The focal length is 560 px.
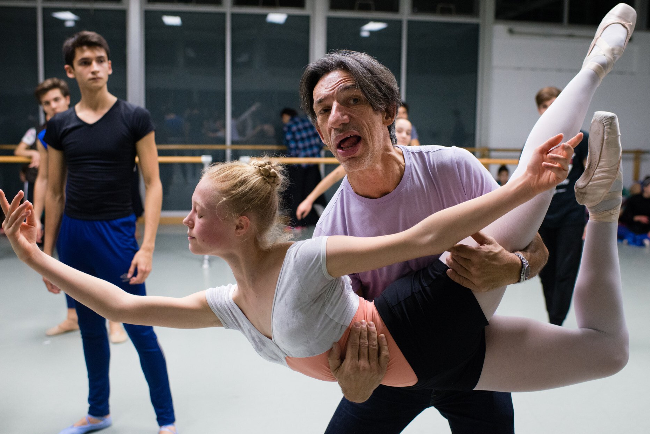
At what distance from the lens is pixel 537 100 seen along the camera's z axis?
329cm

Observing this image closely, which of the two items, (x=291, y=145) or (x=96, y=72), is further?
(x=291, y=145)

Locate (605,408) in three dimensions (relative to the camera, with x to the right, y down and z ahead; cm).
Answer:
(129, 88, 258)

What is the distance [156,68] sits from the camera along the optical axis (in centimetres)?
819

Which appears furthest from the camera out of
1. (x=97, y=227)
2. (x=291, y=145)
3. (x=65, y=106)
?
(x=291, y=145)

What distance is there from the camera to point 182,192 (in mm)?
8464

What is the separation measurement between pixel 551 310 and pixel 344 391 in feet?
7.20

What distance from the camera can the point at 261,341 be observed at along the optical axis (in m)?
1.43

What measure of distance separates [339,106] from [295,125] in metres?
6.37

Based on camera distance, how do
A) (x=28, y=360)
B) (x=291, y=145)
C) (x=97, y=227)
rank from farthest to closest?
(x=291, y=145) > (x=28, y=360) > (x=97, y=227)

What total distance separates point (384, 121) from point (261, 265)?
20.6 inches

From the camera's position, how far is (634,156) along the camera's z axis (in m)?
8.93

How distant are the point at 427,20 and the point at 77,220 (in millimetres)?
7432

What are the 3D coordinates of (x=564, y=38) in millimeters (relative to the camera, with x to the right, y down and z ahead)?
(3790, -2833, 8799)

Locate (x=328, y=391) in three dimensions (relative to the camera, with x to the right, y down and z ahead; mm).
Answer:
(16, 869, 2801)

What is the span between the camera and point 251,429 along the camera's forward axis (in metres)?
2.41

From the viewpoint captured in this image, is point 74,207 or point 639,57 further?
point 639,57

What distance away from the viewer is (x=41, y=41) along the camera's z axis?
7.98 m

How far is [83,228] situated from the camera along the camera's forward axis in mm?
2311

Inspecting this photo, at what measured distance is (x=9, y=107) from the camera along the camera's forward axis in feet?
26.5

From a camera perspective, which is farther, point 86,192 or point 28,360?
point 28,360

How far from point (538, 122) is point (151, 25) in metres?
7.71

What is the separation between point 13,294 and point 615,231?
4.33 m
